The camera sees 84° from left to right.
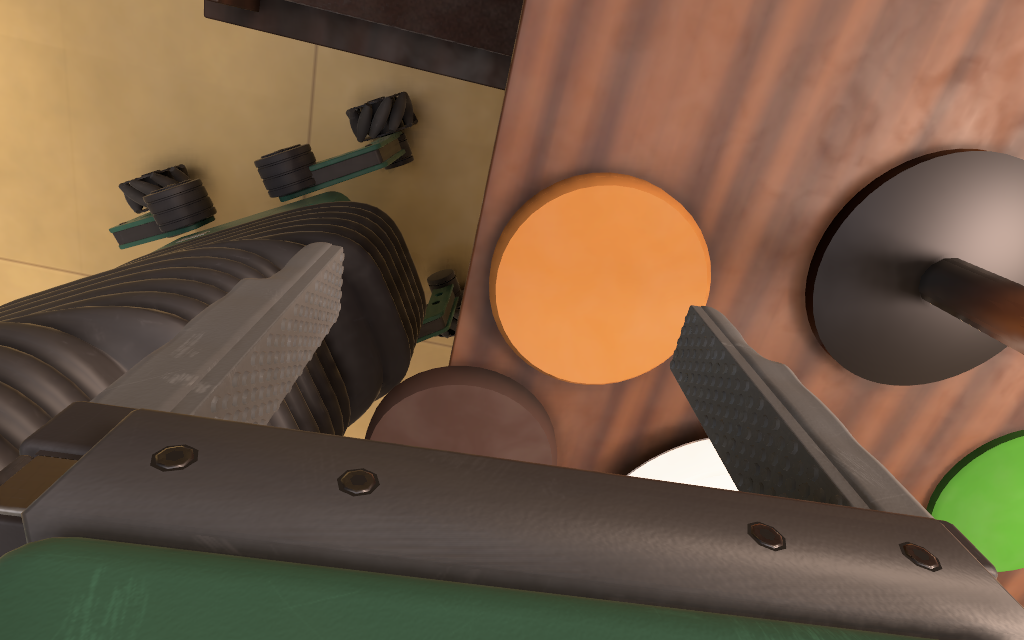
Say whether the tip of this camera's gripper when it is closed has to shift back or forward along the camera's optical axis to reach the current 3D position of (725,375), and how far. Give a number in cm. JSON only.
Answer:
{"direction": "back", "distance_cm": 3.2}

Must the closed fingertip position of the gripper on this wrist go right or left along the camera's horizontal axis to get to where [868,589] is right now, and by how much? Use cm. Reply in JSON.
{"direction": "right", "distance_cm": 4.0}

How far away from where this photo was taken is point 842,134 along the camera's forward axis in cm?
38.7

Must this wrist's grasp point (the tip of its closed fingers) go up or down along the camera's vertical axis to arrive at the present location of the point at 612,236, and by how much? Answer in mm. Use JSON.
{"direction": "up", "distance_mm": 54}

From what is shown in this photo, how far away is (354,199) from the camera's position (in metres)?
1.172

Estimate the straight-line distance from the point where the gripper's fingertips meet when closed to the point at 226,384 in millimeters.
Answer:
100

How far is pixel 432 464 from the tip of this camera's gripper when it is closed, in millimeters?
116

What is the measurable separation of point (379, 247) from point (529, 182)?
388 mm

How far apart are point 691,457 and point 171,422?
0.456 meters

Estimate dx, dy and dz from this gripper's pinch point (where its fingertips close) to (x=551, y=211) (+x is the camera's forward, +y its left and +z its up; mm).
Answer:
(198, -26, 69)

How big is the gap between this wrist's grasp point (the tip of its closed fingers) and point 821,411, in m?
0.092

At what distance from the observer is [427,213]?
118.6cm

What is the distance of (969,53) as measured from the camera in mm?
368

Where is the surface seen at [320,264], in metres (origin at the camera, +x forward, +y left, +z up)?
(0.158, 0.053, 0.015)

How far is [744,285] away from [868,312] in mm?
90

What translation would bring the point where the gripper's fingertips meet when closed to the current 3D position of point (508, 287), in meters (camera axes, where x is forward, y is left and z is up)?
(0.219, 0.003, 0.020)

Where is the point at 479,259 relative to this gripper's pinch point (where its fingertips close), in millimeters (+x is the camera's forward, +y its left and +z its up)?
(233, 25, 41)

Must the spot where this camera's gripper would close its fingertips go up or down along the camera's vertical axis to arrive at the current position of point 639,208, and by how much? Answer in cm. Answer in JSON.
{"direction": "up", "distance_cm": 7.1}

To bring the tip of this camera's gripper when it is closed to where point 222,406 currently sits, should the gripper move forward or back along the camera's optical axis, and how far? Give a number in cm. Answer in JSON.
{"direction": "back", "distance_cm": 8.4}

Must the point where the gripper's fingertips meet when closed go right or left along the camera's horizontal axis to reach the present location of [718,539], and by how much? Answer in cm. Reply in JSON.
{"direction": "right", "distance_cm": 2.4}
